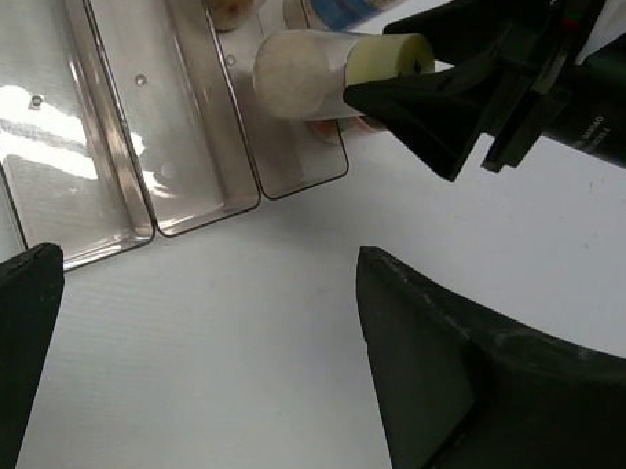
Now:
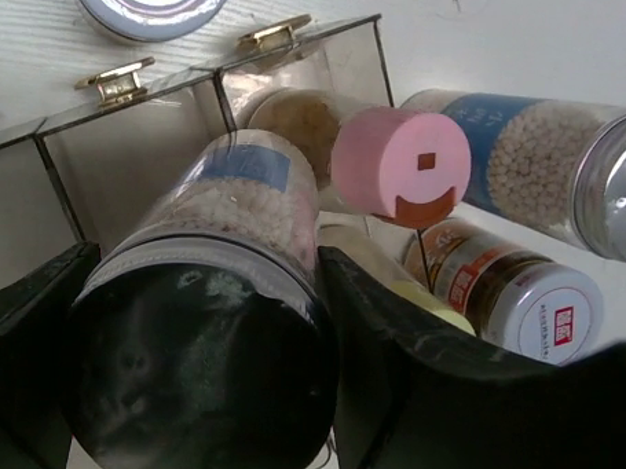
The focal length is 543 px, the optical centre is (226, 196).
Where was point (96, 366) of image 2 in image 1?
moved
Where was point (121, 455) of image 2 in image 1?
moved
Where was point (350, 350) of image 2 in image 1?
on the gripper
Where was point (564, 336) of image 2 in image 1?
hidden
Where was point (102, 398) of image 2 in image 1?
moved
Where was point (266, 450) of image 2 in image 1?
moved
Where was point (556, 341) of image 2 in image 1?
hidden
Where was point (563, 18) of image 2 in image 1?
out of view
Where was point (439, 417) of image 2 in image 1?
on the gripper
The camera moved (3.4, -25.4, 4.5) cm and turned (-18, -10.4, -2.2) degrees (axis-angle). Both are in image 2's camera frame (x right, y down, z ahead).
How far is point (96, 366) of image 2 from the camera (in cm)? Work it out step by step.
Match in image 1: it moved, so can't triangulate
Estimated depth: about 10.0 cm
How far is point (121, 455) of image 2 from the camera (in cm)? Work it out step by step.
Match in image 1: it moved, so can't triangulate
Estimated depth: about 10.2 cm
